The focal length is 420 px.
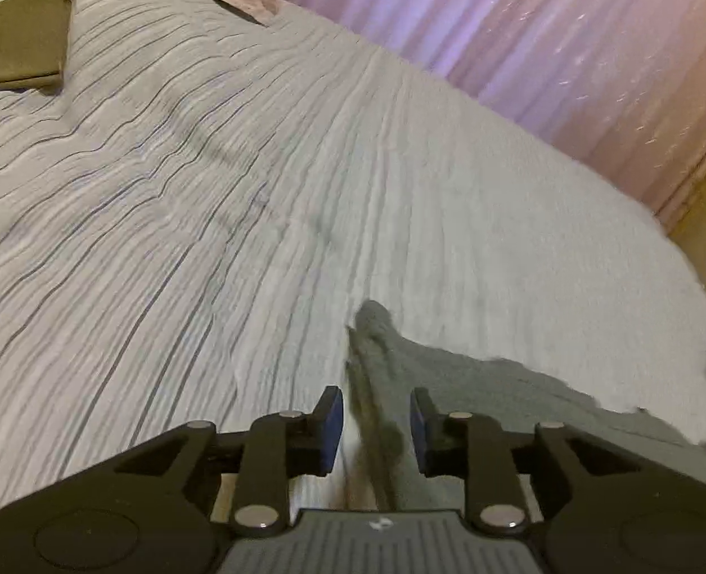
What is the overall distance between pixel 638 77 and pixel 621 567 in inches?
73.91

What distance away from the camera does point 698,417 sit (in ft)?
1.32

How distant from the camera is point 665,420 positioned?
345 mm

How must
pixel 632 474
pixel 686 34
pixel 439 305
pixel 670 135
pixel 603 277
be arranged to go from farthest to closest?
pixel 670 135
pixel 686 34
pixel 603 277
pixel 439 305
pixel 632 474

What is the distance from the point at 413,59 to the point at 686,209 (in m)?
1.44

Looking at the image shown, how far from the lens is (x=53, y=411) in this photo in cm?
11.9

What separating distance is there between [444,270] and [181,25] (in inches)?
14.12

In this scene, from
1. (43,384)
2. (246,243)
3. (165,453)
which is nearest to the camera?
(165,453)

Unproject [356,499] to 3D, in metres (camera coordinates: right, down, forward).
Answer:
(0.000, 0.088, 0.159)

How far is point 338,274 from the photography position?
0.892 feet

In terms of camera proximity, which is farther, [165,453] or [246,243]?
[246,243]

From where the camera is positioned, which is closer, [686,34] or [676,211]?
[686,34]

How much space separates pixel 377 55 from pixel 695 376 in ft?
2.96

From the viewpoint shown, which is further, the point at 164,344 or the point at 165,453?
the point at 164,344

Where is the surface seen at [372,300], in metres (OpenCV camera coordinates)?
(0.013, 0.009, 0.268)

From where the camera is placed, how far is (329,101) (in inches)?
19.71

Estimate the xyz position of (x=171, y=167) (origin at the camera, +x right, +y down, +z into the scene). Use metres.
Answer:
(-0.121, -0.079, 0.252)

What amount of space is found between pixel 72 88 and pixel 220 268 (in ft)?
0.63

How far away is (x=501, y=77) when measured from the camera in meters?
1.38

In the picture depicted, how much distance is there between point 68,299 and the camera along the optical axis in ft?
0.49

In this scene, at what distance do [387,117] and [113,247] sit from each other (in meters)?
0.46

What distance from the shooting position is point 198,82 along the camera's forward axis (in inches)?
12.72

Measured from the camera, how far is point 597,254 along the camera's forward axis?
599mm
